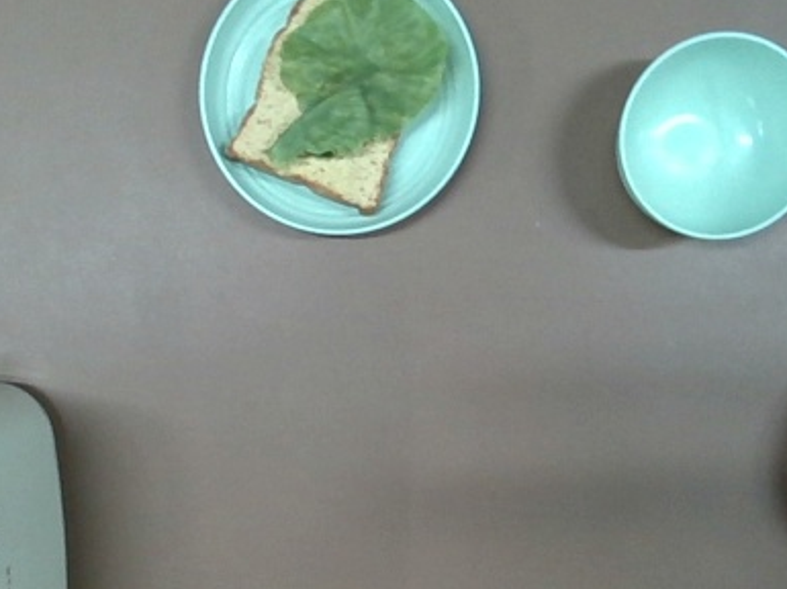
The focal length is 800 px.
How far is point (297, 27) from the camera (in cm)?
55.6
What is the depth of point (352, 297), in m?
0.60
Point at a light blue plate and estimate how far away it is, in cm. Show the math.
Location: (434, 142)
Opposite edges: (201, 91), (479, 91)
Span in the image = 479 - 201 = 278 px
Real span ≈ 19.9 cm
Depth = focal length · real span / span in the image = 800 · 19.9 / 278 = 57.3 cm
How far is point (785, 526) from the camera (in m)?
0.61
